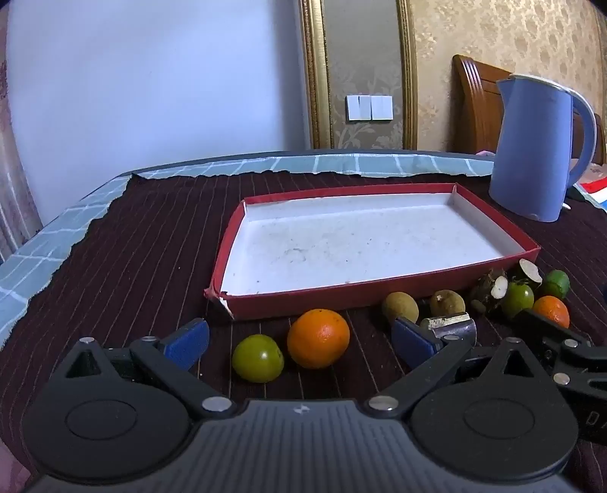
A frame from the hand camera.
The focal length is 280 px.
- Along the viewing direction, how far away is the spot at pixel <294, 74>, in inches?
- 33.1 in
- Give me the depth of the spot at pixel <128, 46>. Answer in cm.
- 66.4 cm
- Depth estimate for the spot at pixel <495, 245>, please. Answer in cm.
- 28.3 cm
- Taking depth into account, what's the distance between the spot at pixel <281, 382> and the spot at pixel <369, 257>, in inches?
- 6.3 in
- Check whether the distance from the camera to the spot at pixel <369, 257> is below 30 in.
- Yes
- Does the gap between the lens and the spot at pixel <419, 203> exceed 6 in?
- Yes
